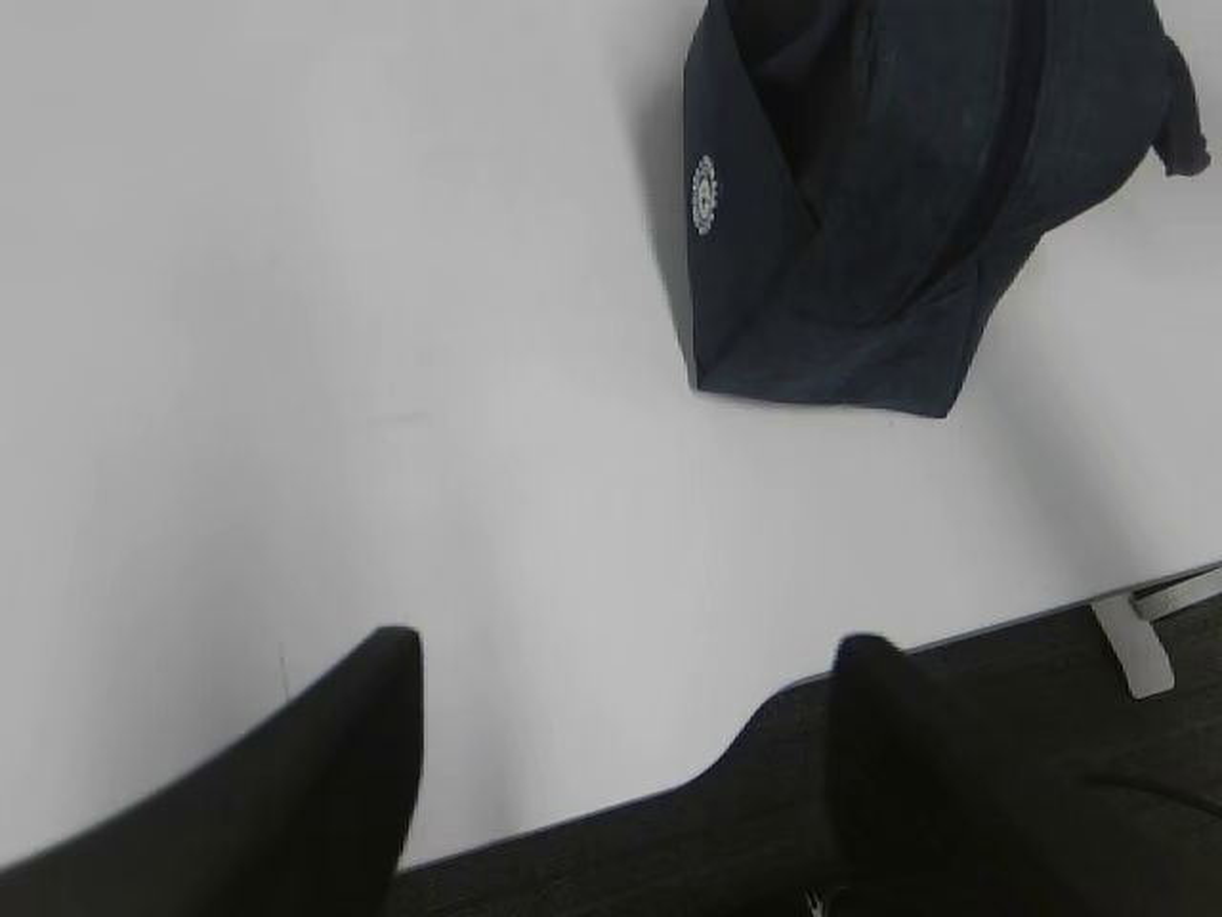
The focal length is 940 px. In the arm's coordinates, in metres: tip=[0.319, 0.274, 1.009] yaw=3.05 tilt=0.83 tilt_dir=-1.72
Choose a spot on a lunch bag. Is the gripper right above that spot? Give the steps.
Lunch bag: pixel (917, 213)
Where the gripper would land: (567, 826)
Offset right in the image ~ 0.108 m
Offset up in the image ~ 0.186 m
Image right, in the arm's axes = (cos(yaw), sin(yaw)) = (cos(3.05), sin(3.05)) = (-0.996, 0.091)
Image up, in the arm's axes = (-sin(yaw), cos(yaw)) = (-0.091, -0.996)
Move = offset right * image right + offset up * image up = 0.108 * (-0.996, 0.091) + 0.186 * (-0.091, -0.996) = (-0.124, -0.175) m
Target = tip + move = (0.319, 0.274) + (-0.124, -0.175) = (0.195, 0.099) m
Length of the move = sqrt((-0.124)**2 + (-0.175)**2) = 0.214 m
Lined up (within 0.02 m)? 0.214 >= 0.02, so no
